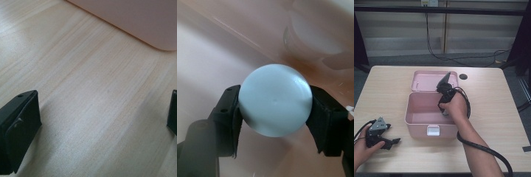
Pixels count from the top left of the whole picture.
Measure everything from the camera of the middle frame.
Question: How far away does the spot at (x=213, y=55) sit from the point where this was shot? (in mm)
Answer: approx. 154 millimetres

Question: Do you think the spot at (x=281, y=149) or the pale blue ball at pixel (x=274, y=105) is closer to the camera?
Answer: the pale blue ball at pixel (x=274, y=105)

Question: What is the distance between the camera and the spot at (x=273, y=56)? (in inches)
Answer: approx. 6.1 inches

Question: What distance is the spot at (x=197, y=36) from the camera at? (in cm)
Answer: approx. 15.1 centimetres

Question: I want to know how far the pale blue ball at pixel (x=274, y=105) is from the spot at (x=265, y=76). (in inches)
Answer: approx. 0.6 inches

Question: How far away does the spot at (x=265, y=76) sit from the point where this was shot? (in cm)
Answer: approx. 8.6 centimetres

